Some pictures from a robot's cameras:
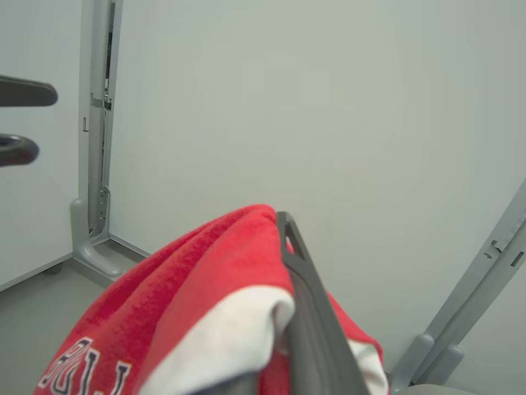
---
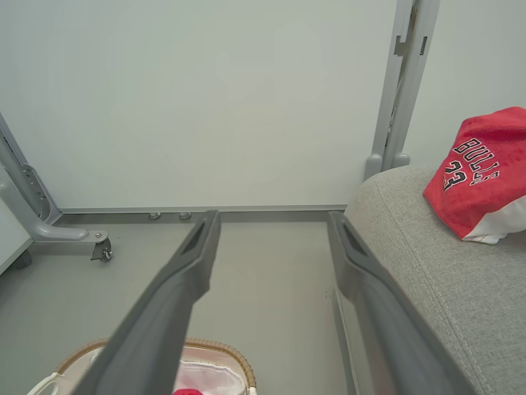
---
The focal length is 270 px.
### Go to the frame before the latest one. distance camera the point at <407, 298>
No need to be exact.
~586mm

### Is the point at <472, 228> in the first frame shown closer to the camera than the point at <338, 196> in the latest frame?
yes

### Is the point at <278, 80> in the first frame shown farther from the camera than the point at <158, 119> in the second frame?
no

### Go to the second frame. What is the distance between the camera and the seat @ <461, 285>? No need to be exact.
~235mm

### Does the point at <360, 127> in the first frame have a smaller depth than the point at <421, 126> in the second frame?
yes

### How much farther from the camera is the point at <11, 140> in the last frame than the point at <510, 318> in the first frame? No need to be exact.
145mm

